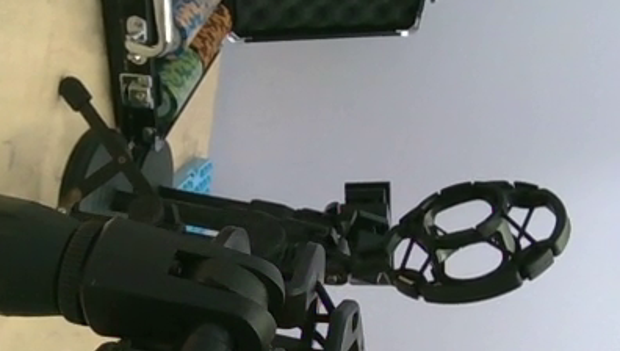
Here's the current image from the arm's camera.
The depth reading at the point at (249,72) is eighty-eight centimetres.
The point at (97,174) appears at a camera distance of forty-nine centimetres.
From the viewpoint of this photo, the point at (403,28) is seventy-five centimetres away.
